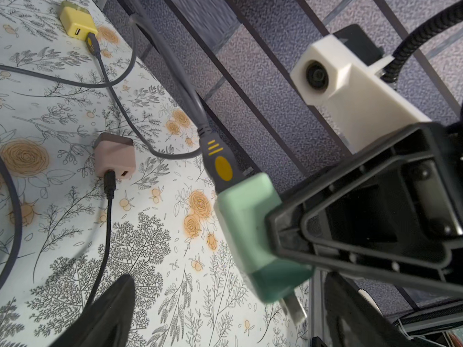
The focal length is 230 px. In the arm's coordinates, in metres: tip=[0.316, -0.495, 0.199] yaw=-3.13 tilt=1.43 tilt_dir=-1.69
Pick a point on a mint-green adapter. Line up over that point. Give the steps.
Mint-green adapter: pixel (250, 232)
Spot straight below the gripper: (226, 282)
Error right in the image ≈ -0.005 m (measured in the arm's xy plane; from this camera angle, the point appears right of the landing spot)
Error up in the image ≈ 0.011 m
Image right, in the arm's axes = (cos(yaw), sin(yaw)) = (cos(-3.13), sin(-3.13)) = (-1.000, -0.012)
Image up, in the arm's axes = (-sin(yaw), cos(yaw)) = (0.012, -1.000)
Move = error right × image right + error up × image up = -0.005 × (-1.000, -0.012) + 0.011 × (0.012, -1.000) = (0.005, -0.011) m
Goal = tip + move = (0.316, -0.495) + (0.005, -0.011) = (0.321, -0.506) m
Length of the move = √(0.005² + (-0.011)²) = 0.012 m
Lined up before the move (within 0.02 m)? 0.012 < 0.02, so yes
